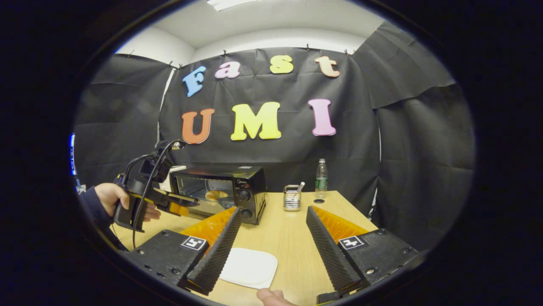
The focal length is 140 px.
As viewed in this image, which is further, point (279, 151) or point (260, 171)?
point (279, 151)

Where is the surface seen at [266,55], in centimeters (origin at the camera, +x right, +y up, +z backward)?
(-5.9, 104.3, -90.3)

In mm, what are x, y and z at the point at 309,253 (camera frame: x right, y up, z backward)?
(89, -268, -240)

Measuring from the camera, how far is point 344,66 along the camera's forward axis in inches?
31.22

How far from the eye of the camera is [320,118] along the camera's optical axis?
33.20 inches

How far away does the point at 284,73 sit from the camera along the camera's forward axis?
2.918 ft

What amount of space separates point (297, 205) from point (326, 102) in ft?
2.575

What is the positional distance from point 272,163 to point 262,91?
60.7 cm

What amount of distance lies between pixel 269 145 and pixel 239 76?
713mm

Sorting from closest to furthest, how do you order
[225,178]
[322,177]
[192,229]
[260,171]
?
[192,229]
[225,178]
[260,171]
[322,177]

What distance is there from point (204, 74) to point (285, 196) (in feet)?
4.342

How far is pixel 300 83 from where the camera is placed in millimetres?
872

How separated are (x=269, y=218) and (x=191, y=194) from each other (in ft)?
1.120

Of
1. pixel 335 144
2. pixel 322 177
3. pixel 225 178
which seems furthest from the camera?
pixel 335 144

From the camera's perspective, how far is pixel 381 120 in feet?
2.264

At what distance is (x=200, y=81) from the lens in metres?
0.925

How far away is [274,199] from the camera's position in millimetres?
639

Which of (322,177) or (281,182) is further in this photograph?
(281,182)

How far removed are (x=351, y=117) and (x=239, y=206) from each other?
92.2 centimetres

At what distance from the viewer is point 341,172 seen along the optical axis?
31.94 inches

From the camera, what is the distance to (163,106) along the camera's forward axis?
0.928 meters

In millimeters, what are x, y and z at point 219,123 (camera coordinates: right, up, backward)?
(-398, 270, -928)

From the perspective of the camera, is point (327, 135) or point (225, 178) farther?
point (327, 135)
